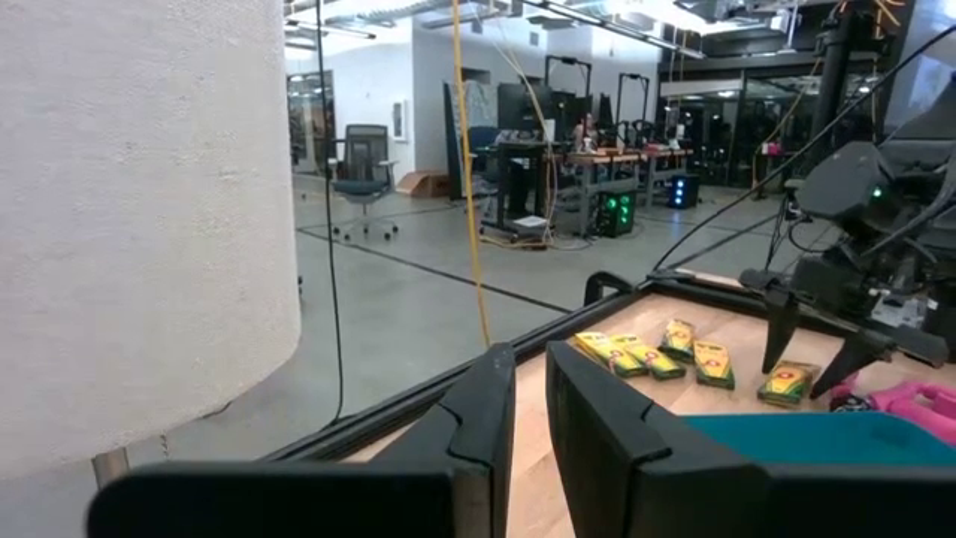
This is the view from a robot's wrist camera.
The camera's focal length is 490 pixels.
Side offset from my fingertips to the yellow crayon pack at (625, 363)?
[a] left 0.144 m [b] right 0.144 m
b
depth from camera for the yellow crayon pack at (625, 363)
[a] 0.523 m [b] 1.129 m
a
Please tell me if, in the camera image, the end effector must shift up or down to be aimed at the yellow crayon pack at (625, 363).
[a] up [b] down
b
